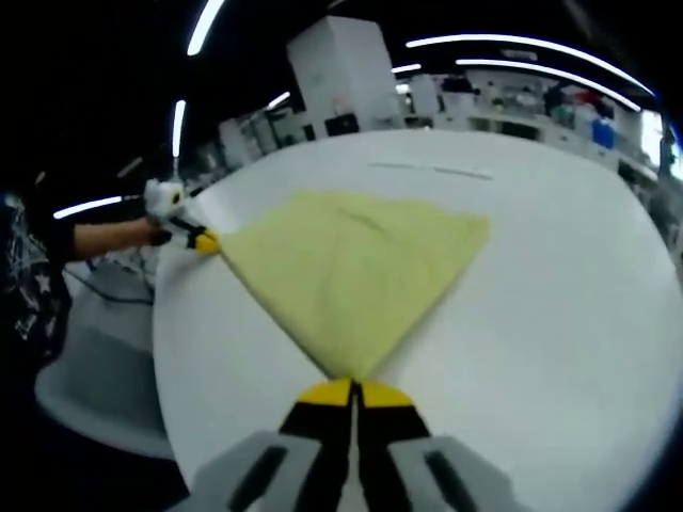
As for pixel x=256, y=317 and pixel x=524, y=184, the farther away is pixel x=524, y=184.
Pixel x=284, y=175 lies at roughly 68.0 centimetres from the camera.
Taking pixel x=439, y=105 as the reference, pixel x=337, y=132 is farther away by 69.4 centimetres.
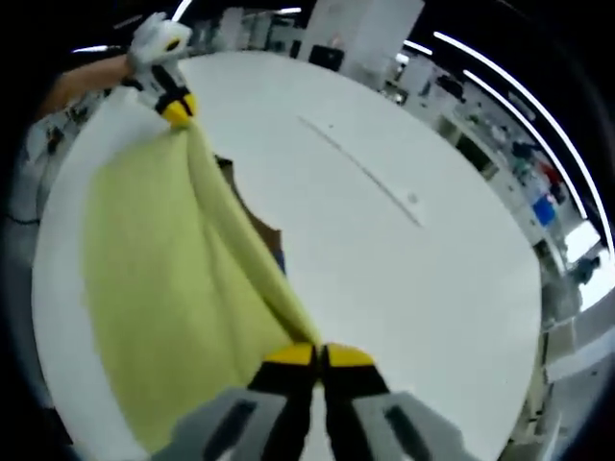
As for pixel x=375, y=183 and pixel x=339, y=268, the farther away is pixel x=375, y=183.
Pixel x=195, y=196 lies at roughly 15.9 centimetres from the camera.
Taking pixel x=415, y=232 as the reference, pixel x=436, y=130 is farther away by 138.3 centimetres.
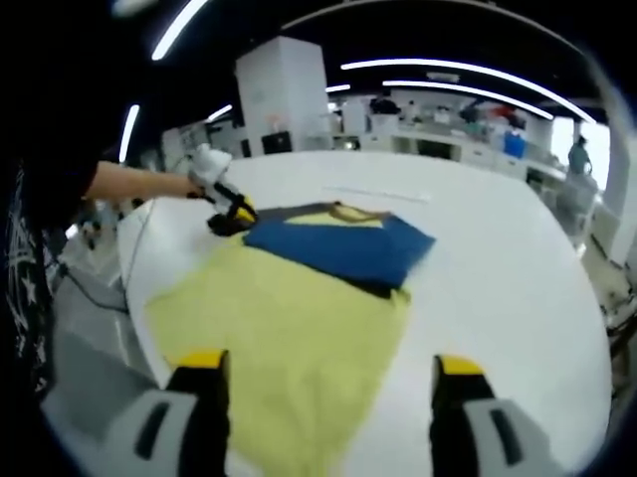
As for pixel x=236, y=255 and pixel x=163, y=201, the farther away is pixel x=163, y=201.
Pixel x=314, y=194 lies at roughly 54.4 centimetres from the camera.
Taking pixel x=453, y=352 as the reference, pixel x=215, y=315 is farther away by 7.6 centimetres.
